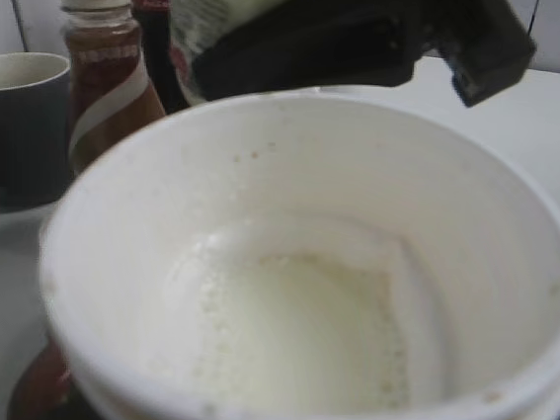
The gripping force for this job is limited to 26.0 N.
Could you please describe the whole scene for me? A large white round container fills the foreground, with a pale interior and a few small specks on its wall. Behind it, a dark gripper part sits at the top beside a pale object, and a reddish-brown bottle and a dark grey cup stand to the left. The surface and background are mostly pale.
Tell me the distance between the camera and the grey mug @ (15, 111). 30.2 cm or so.
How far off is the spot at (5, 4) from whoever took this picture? That's 39.0 cm.
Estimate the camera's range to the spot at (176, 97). The depth is 39.5 cm.
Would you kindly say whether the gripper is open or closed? It looks open around a pale object it seems to be holding, though the view is partly cut off.
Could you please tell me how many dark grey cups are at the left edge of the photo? Just one.
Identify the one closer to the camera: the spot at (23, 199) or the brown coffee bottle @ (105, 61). The brown coffee bottle @ (105, 61).
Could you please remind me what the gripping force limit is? 26.0 N.
